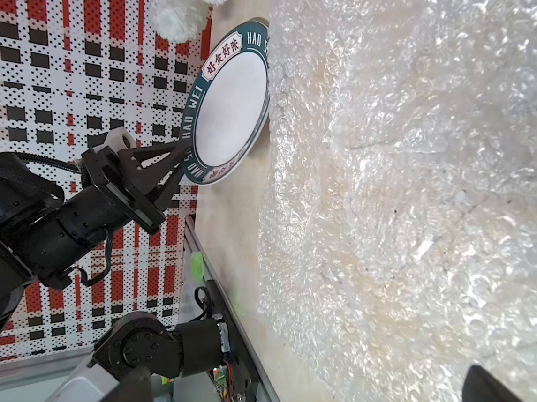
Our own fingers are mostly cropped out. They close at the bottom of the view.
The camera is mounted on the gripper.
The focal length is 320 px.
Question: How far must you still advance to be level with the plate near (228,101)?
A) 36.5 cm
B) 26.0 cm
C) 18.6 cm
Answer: A)

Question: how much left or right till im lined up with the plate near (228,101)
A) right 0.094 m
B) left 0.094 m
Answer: B)

